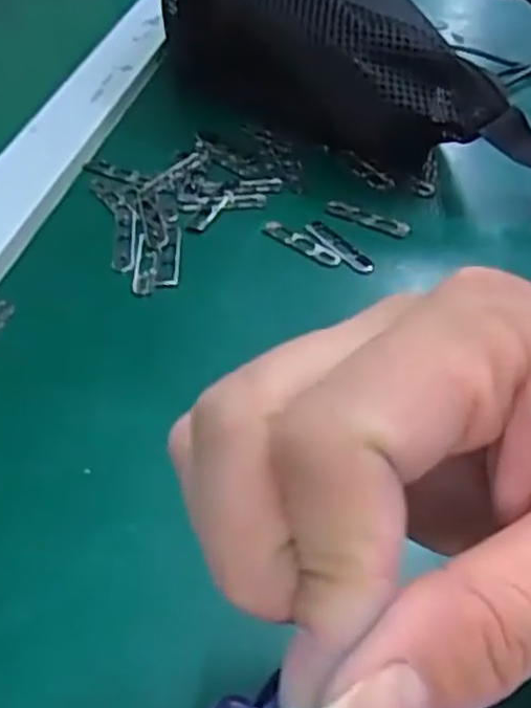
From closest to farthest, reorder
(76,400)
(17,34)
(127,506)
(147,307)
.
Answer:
(127,506), (76,400), (147,307), (17,34)

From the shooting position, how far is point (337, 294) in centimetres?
34.5

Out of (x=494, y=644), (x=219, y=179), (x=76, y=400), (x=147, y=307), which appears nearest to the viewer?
(x=494, y=644)

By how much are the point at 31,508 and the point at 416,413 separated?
0.601 feet

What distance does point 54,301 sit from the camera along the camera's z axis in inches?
13.57

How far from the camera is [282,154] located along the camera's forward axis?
16.53 inches

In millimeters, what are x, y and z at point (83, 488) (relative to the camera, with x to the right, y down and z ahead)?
(-62, 46, 272)

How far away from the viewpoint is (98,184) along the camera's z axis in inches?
15.89

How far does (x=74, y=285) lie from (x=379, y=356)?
9.83 inches

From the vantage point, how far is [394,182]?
0.397 m

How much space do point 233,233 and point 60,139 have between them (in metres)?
0.131

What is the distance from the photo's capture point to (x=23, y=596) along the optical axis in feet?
0.788

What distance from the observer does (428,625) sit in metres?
0.113

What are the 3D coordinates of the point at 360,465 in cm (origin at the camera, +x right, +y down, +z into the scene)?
(1.4, 1.7, 11.5)

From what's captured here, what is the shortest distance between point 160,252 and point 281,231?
0.057 m

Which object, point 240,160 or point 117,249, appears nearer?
point 117,249

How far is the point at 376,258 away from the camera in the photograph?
14.09 inches

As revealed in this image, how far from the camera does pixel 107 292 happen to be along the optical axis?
0.348m

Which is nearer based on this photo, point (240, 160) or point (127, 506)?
point (127, 506)

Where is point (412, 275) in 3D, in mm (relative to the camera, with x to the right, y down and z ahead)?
(66, -35, 349)

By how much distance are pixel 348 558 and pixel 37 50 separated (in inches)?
30.92

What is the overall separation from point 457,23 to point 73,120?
0.932ft
